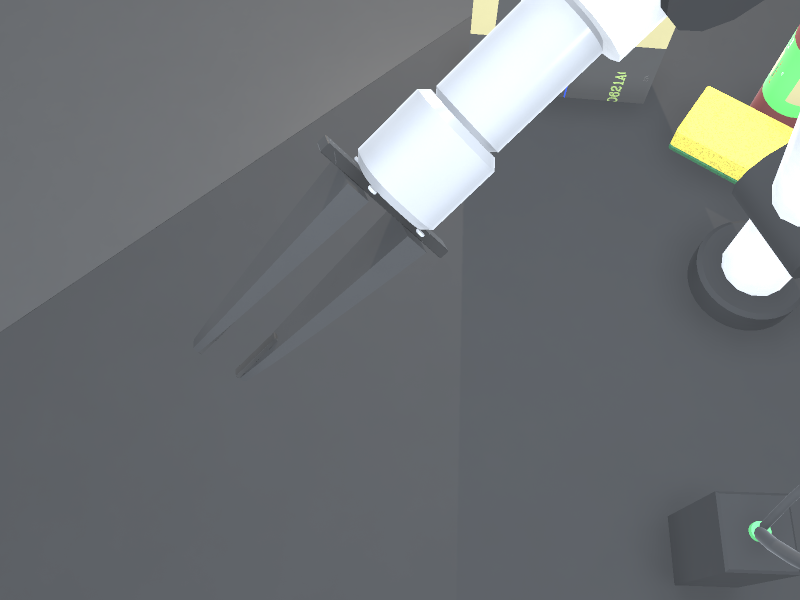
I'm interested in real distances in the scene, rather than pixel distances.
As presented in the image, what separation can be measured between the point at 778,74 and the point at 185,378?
2.096ft

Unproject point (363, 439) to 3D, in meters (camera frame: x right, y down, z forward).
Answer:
(-0.033, 0.124, 0.703)

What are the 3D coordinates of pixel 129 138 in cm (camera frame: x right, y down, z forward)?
(-54.0, -32.2, 157.3)

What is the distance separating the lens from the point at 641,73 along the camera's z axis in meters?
0.804

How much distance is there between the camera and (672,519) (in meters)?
0.656

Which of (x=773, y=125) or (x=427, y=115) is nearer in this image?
(x=427, y=115)

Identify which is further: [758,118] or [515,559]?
[758,118]

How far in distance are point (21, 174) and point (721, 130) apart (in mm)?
1304

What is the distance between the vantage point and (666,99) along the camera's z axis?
2.784 ft

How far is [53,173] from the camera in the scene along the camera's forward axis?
1542 mm

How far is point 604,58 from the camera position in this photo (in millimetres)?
790

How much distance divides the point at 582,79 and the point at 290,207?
332 millimetres

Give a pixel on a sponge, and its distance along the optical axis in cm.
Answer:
(727, 135), 79.0 cm

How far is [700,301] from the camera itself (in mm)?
740

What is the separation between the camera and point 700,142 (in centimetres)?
78.8

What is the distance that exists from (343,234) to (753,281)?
0.383 m

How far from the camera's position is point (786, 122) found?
79.6 centimetres
